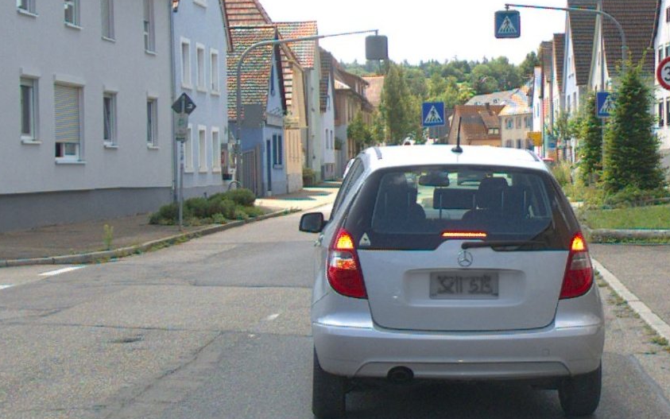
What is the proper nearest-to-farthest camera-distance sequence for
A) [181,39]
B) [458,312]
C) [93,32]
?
[458,312], [93,32], [181,39]

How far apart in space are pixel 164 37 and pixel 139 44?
241 cm

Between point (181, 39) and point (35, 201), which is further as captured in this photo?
point (181, 39)

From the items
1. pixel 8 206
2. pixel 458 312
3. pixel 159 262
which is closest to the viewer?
pixel 458 312

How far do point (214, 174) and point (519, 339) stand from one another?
122 ft

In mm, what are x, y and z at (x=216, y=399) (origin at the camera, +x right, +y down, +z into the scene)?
(-748, 1156, 8357)

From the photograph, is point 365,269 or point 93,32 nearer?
point 365,269

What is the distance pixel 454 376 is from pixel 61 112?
23.6m

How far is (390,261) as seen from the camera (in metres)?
7.30

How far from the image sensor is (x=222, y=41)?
45.5 metres

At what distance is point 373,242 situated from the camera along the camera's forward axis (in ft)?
24.1

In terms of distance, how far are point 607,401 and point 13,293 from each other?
986 cm

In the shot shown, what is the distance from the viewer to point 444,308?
23.9ft

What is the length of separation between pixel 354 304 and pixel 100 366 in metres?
3.10

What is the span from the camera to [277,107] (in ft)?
186

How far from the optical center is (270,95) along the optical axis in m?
54.9

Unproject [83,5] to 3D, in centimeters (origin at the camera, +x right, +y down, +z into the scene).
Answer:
(-590, -458, 3084)

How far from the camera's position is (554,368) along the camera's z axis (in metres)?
7.26

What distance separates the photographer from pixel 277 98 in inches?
2226

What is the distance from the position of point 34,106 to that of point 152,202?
8546mm

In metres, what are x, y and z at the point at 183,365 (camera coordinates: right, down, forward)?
(-1.11, 1.10, 9.75)

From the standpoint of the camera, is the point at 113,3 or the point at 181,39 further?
the point at 181,39

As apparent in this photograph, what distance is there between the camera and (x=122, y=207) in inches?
1330
